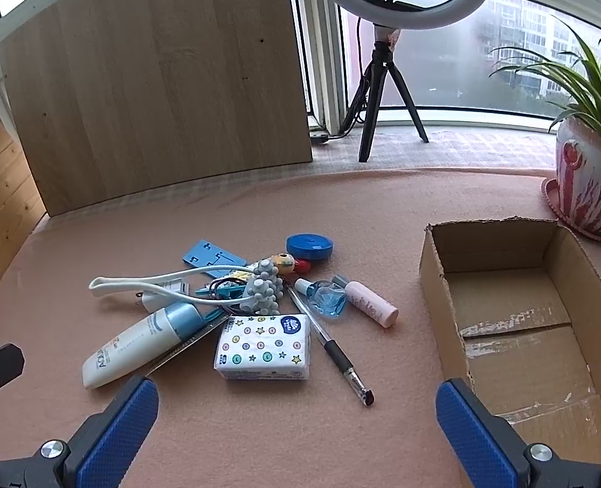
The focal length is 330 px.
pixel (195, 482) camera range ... 20.0 cm
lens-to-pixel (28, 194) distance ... 53.7 cm
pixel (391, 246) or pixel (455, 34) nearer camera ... Pixel (391, 246)
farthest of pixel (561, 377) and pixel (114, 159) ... Pixel (114, 159)
